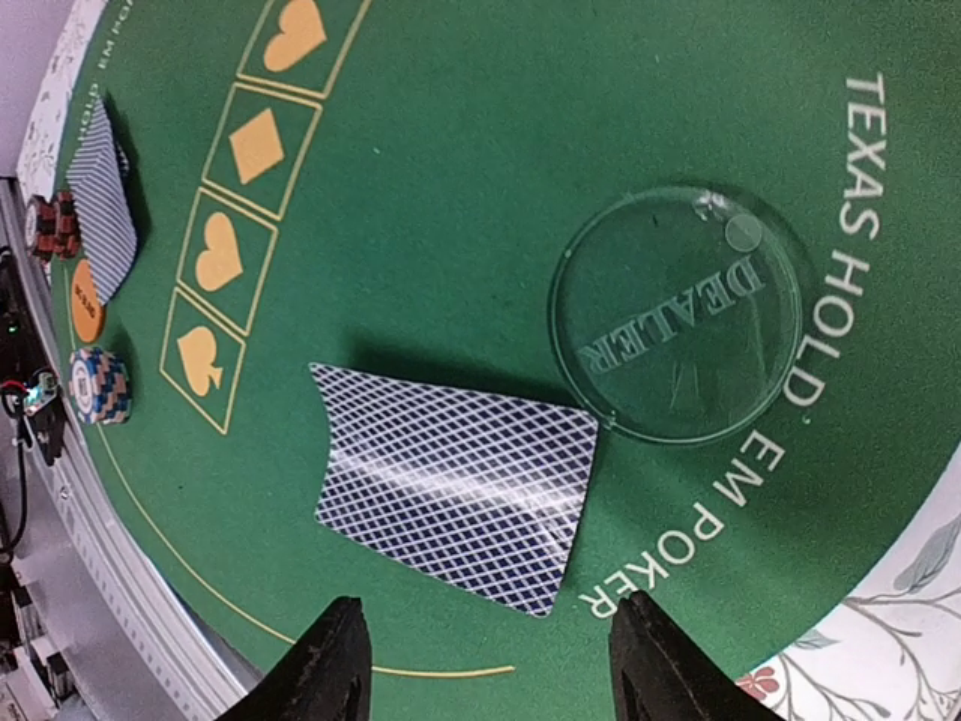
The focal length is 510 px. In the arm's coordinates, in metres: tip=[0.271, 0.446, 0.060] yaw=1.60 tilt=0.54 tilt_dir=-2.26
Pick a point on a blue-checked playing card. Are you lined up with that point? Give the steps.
Blue-checked playing card: pixel (461, 484)
Going straight down, the gripper lands at: (553, 537)
Error right in the image: about -0.026 m
Error up in the image: about 0.014 m
Image right, in the arm's axes = (cos(yaw), sin(yaw)) = (cos(1.60), sin(1.60)) = (-0.029, 1.000)
Image up, in the arm's axes = (-sin(yaw), cos(yaw)) = (-1.000, -0.029)
Move = error right * image right + error up * image up = -0.026 * (-0.029, 1.000) + 0.014 * (-1.000, -0.029) = (-0.013, -0.026) m
New position = tip + move = (0.271, 0.446) + (-0.013, -0.026) = (0.258, 0.420) m
Length of the move = sqrt((-0.013)^2 + (-0.026)^2) = 0.029 m
Lined up (within 0.02 m)? 0.029 >= 0.02, so no
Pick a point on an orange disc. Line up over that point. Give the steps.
Orange disc: pixel (87, 311)
Going straight down, the gripper lands at: (553, 537)
Error right in the image: about -0.266 m
Error up in the image: about 0.072 m
Image right, in the arm's axes = (cos(yaw), sin(yaw)) = (cos(1.60), sin(1.60)) = (-0.029, 1.000)
Image up, in the arm's axes = (-sin(yaw), cos(yaw)) = (-1.000, -0.029)
Move = error right * image right + error up * image up = -0.266 * (-0.029, 1.000) + 0.072 * (-1.000, -0.029) = (-0.064, -0.268) m
New position = tip + move = (0.271, 0.446) + (-0.064, -0.268) = (0.207, 0.178) m
Length of the move = sqrt((-0.064)^2 + (-0.268)^2) = 0.276 m
Lined up before moving (within 0.02 m)? 0.276 >= 0.02, so no
